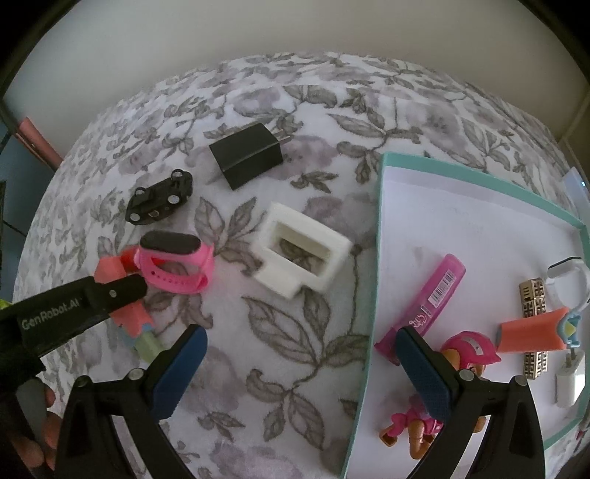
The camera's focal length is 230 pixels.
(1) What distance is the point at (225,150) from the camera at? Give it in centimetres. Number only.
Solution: 16.0
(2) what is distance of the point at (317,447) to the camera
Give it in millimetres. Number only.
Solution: 109
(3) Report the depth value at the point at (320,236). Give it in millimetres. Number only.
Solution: 124
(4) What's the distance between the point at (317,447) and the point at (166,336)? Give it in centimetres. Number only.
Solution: 13.4
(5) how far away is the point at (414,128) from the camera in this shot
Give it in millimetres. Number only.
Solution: 181
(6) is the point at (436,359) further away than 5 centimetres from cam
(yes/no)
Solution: yes
